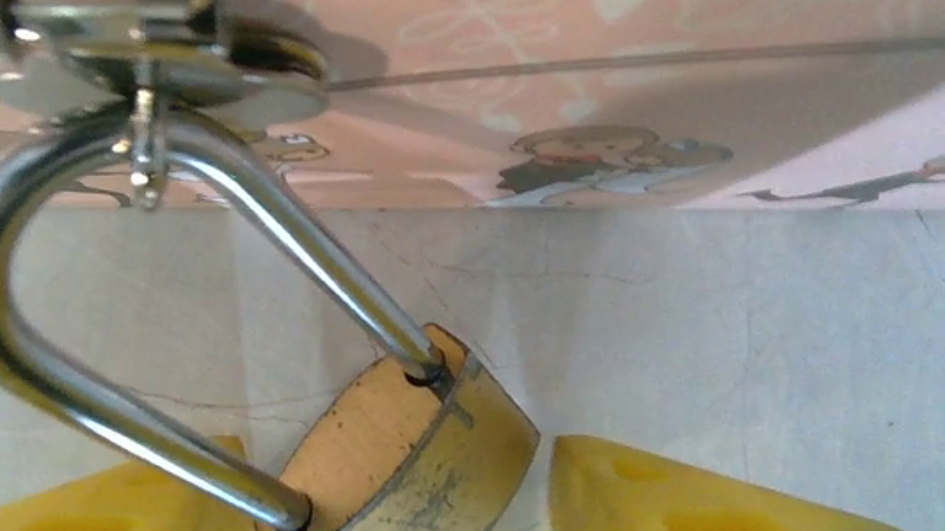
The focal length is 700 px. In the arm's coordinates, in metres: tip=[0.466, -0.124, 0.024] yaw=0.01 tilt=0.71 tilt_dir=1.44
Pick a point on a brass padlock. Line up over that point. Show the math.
Brass padlock: pixel (397, 478)
Spot straight below the gripper: (395, 475)
Error right in the picture ~ -0.002 m
Error up in the picture ~ 0.002 m
Picture right, in the arm's axes = (cos(yaw), sin(yaw)) = (cos(0.01), sin(0.01)) = (1.000, 0.010)
Picture up, in the arm's axes = (-sin(yaw), cos(yaw)) = (-0.010, 1.000)
Move = error right * picture right + error up * picture up = -0.002 * (1.000, 0.010) + 0.002 * (-0.010, 1.000) = (-0.002, 0.002) m
Target = tip + move = (0.466, -0.124) + (-0.002, 0.002) = (0.464, -0.122) m
Distance to move = sqrt((-0.002)**2 + 0.002**2) = 0.003 m
Lined up before moving (within 0.02 m)? 0.003 < 0.02, so yes
